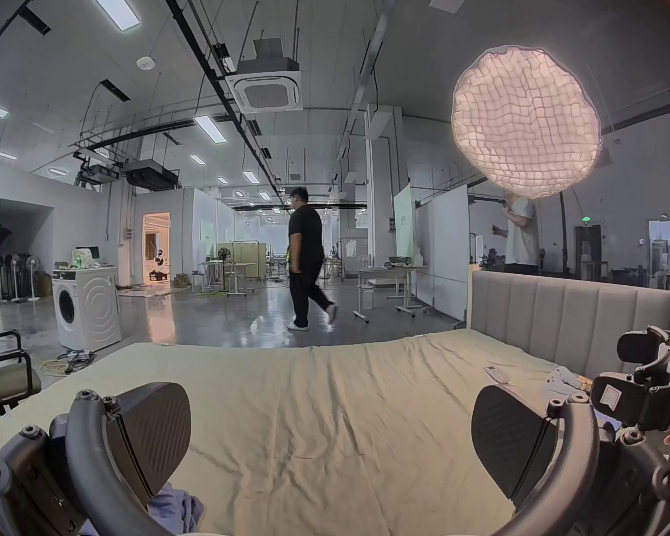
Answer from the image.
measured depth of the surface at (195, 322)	335 centimetres
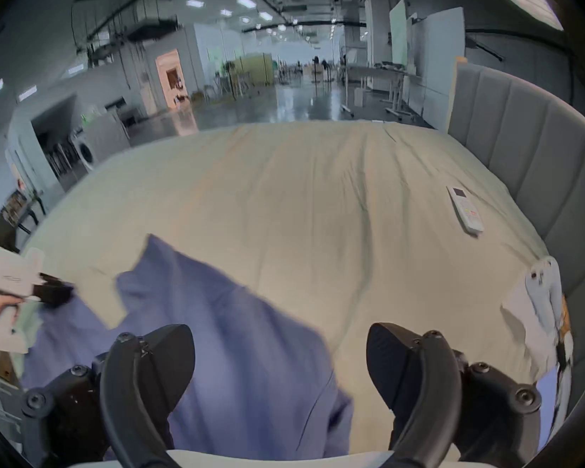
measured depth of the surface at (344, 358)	18 centimetres
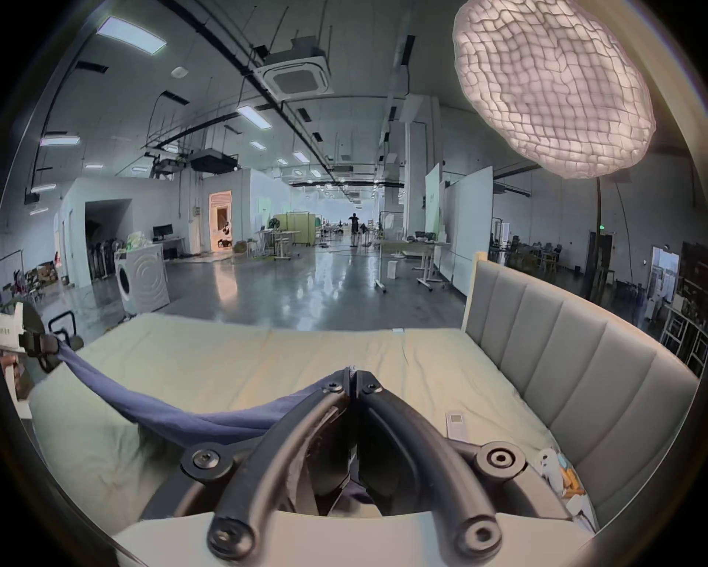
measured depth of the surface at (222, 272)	401 centimetres
